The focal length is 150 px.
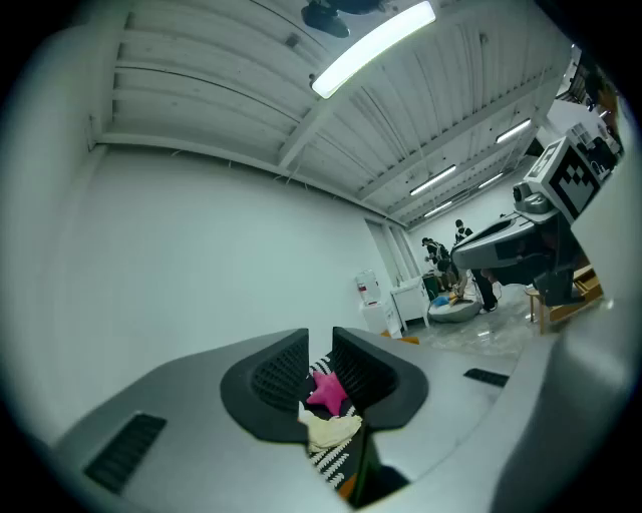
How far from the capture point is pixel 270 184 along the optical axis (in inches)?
68.08

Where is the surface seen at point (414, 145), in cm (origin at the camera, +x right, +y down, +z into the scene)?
(170.4, -196.7, 211.3)

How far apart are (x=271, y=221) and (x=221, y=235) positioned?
546mm

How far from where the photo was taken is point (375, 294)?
75.09 inches

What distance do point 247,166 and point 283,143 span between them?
532mm

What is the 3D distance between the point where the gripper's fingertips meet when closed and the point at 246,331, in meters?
1.139

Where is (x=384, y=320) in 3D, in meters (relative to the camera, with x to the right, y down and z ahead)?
(0.824, 0.833, 1.757)

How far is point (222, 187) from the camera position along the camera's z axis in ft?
4.171

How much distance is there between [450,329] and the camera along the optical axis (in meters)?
1.733

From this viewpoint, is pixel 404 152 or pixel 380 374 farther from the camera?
pixel 404 152

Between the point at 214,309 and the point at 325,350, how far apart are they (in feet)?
3.480

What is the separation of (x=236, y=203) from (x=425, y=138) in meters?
3.201

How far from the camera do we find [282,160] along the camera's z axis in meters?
1.610

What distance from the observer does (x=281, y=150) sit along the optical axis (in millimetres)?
1630

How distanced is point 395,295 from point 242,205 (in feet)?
9.431

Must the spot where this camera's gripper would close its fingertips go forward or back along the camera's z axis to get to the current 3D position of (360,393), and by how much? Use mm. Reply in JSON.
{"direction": "back", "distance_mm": 40}

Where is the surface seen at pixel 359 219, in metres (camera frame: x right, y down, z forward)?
(0.819, -0.723, 3.028)

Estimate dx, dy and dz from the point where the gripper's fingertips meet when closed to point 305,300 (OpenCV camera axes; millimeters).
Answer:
(-149, 389, 1330)

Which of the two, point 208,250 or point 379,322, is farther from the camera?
point 379,322

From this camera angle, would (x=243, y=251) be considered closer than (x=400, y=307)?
Yes

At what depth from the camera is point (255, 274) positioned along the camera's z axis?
47.43 inches

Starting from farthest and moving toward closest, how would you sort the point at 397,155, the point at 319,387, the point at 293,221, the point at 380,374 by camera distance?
the point at 397,155 > the point at 293,221 > the point at 319,387 > the point at 380,374

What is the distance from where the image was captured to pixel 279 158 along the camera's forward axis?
1647 millimetres

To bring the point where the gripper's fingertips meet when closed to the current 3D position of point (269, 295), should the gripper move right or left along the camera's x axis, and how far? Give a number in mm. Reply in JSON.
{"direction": "left", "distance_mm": 433}

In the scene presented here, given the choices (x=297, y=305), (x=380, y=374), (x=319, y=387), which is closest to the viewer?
(x=380, y=374)

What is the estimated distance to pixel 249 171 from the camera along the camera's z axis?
1.584 meters

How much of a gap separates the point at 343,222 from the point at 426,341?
7.424 feet
